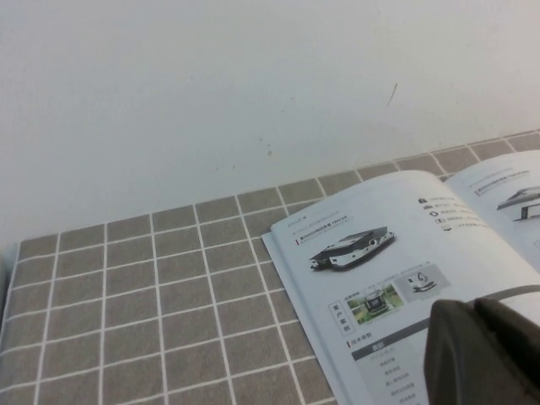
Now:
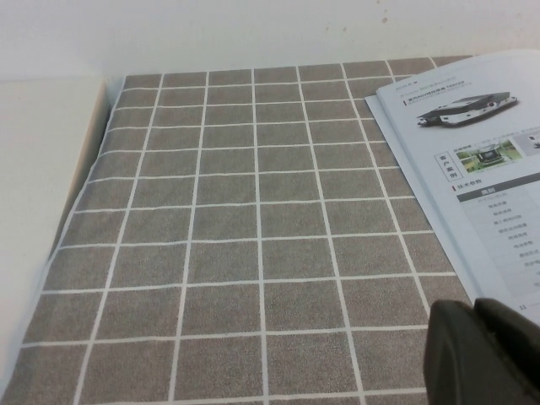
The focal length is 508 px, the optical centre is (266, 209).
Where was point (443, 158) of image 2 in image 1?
[336, 308]
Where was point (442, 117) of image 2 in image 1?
[331, 259]
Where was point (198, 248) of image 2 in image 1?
out of view
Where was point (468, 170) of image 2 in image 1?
[359, 321]
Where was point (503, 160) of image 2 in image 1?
[388, 309]
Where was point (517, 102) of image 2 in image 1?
[395, 238]
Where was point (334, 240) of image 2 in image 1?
out of view
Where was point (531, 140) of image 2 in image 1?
[410, 283]
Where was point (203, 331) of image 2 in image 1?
out of view
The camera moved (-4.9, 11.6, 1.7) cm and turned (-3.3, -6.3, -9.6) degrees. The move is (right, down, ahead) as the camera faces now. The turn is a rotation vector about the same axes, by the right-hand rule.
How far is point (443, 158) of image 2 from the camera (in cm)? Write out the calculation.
In image 1: (336, 308)
Lens distortion: small
With the camera's turn undone = (336, 308) rotated by (3.3, 6.3, 9.6) degrees = (377, 295)
Parallax in y = 295 - 158 = 137 px
Pixels from centre = 295 - 209 = 86 px
Depth = (focal length × move down - pixels from centre × move ahead) / parallax = (508 × 11.6 - 86 × 1.7) / 137 = (5892.8 - 146.2) / 137 = 5746.6 / 137 = 41.9 cm
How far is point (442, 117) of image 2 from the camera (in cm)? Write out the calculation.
In image 1: (331, 259)
Lens distortion: small
With the camera's turn undone = (331, 259) rotated by (3.3, 6.3, 9.6) degrees = (381, 245)
Parallax in y = 245 - 117 = 128 px
Pixels from centre = 245 - 209 = 36 px
Depth = (focal length × move down - pixels from centre × move ahead) / parallax = (508 × 11.6 - 36 × 1.7) / 128 = (5892.8 - 61.2) / 128 = 5831.6 / 128 = 45.6 cm
